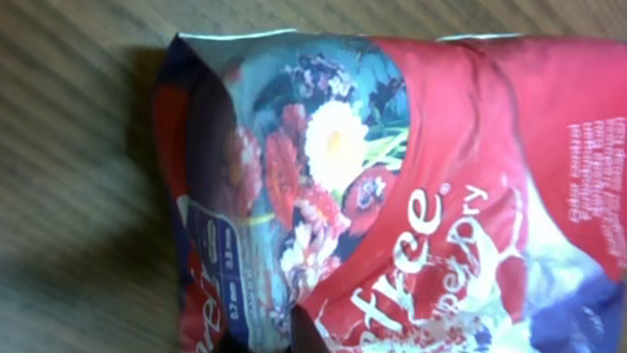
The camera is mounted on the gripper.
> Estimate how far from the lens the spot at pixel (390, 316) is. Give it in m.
0.131m
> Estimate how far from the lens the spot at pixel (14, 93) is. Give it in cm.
9.8cm
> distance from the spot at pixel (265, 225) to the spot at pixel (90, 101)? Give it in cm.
5.9cm
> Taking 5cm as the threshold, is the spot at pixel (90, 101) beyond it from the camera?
Yes
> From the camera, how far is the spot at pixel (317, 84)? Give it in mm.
97mm
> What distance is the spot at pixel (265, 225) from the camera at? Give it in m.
0.085m
